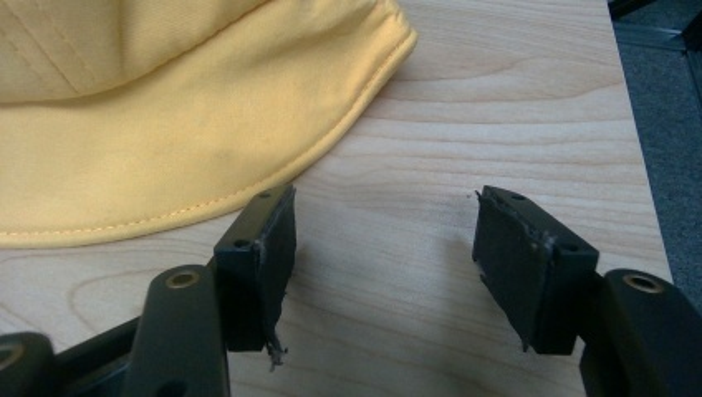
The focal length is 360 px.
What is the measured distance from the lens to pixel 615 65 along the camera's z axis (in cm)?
15.0

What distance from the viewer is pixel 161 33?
9.6 cm

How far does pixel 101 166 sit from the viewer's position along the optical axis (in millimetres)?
107

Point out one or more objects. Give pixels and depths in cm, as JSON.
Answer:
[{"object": "wooden table", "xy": [512, 116], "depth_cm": 13.6}]

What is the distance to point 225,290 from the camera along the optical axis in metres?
0.069

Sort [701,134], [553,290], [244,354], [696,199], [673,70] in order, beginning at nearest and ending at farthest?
[553,290], [244,354], [696,199], [701,134], [673,70]

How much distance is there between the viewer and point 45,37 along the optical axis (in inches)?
3.23

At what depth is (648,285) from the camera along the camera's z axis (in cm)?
6.3

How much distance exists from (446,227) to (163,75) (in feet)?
0.314

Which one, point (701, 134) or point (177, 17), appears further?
point (701, 134)

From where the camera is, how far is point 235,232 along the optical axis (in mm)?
72

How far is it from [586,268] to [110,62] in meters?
0.118

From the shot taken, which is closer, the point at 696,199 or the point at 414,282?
the point at 414,282

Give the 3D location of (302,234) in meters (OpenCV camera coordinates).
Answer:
(-0.015, 0.011, 0.112)

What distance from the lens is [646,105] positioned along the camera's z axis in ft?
3.062

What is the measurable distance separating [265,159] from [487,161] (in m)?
0.076

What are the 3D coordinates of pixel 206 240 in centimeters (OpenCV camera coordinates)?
(-4.5, 1.3, 11.1)

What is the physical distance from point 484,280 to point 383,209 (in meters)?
0.037
